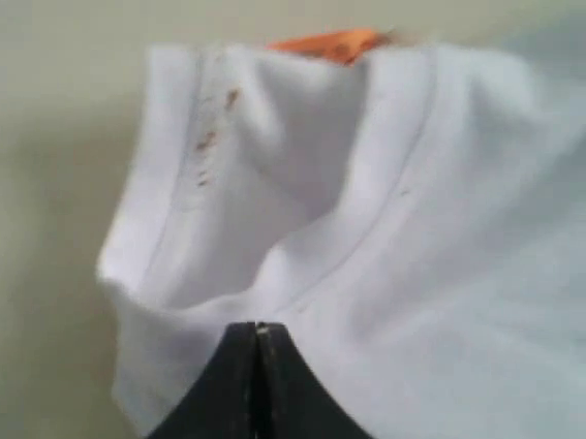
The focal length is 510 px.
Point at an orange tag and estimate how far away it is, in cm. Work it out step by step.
Location: (333, 43)
Edges: (329, 33), (332, 61)
Apparent span = √((332 - 329)² + (61 - 33)²) = 28 px
Physical span ≈ 1.1 cm
Distance = focal length · physical span / apparent span = 510 · 1.1 / 28 = 20.0 cm
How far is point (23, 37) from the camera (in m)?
0.192
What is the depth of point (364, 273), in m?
0.168
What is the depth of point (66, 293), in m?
0.169
